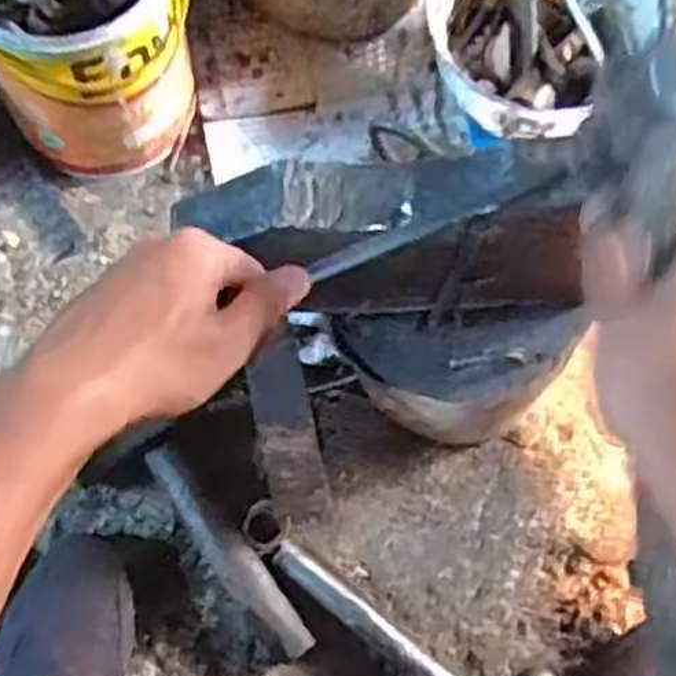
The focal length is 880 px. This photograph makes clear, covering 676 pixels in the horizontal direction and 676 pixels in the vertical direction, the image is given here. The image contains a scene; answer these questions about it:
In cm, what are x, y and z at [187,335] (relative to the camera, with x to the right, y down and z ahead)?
(-6.1, 0.0, 36.1)

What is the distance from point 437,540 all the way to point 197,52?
51.8 cm

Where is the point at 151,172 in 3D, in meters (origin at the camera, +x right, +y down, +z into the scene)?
(-0.175, -0.152, 0.852)

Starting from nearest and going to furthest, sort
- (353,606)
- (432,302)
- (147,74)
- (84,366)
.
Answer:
(84,366) < (432,302) < (353,606) < (147,74)

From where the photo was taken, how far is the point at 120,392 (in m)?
0.335

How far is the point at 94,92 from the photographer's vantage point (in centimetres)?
73.0

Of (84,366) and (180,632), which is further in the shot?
(180,632)

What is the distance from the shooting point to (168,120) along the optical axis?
84.6 centimetres

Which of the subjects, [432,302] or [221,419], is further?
[221,419]

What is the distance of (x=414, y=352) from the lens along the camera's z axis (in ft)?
2.017

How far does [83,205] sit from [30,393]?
0.563 meters

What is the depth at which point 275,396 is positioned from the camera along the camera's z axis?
614 mm

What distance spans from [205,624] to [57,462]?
0.425m

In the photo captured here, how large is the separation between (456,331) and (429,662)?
26.7cm

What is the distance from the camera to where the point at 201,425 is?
709 millimetres

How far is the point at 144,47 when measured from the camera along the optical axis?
2.422 ft

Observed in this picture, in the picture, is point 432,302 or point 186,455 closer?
point 432,302

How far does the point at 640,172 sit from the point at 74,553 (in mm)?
533

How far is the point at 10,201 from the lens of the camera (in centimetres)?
83.2

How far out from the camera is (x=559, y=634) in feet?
2.372

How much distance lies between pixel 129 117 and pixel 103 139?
0.035 m

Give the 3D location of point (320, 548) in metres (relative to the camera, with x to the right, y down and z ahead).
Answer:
(-0.015, 0.179, 0.730)

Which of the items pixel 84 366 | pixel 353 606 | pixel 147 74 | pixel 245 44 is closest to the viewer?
pixel 84 366
